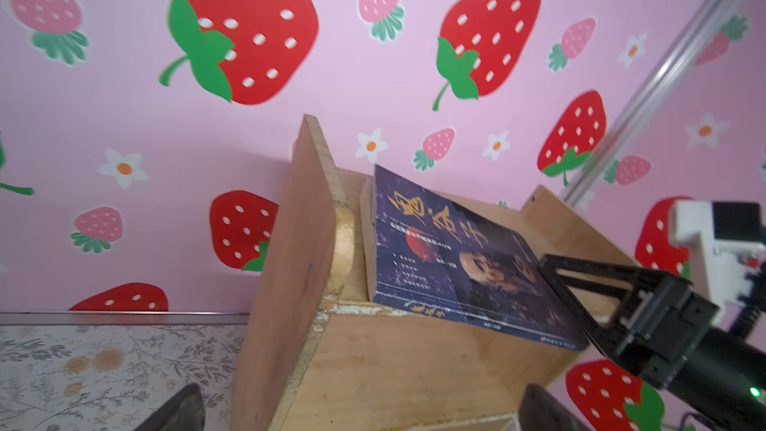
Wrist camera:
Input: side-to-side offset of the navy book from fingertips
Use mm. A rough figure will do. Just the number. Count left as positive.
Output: -79
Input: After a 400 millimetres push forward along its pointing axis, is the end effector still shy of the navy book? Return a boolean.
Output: false
